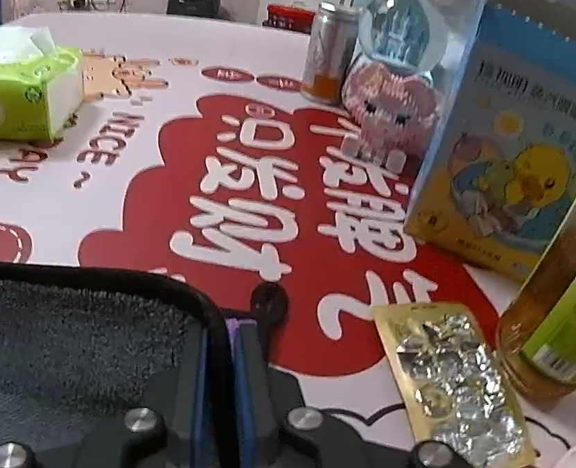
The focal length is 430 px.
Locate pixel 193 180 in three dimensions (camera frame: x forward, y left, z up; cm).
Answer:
(31.2, 7.1, 4.0)

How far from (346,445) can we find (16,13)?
257.2cm

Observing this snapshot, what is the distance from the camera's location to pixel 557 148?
0.766 feet

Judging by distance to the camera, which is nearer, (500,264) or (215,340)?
(215,340)

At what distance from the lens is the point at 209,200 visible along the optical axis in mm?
297

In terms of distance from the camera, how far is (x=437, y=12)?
382 mm

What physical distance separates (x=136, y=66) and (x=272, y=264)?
1.202 feet

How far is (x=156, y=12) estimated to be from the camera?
1.815 meters

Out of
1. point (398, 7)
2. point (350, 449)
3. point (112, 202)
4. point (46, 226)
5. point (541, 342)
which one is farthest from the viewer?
point (398, 7)

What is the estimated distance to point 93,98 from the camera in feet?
1.293

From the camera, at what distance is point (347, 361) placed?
8.53 inches

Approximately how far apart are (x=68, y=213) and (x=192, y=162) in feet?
0.364

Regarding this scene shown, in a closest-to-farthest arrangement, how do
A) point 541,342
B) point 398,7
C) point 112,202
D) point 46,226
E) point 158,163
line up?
point 541,342
point 46,226
point 112,202
point 158,163
point 398,7

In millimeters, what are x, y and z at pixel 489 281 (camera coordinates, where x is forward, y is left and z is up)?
(293, -152, -35)

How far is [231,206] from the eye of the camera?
0.297 meters

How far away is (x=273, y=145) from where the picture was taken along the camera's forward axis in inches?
14.84

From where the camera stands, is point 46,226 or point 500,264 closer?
point 46,226

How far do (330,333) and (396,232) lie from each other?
116 millimetres

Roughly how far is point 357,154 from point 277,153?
7.8 cm

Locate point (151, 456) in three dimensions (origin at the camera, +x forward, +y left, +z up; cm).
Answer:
(6.4, 2.2, -3.9)

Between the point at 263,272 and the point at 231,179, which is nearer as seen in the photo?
the point at 263,272

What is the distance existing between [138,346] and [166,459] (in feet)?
0.231

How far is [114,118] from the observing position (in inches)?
14.44
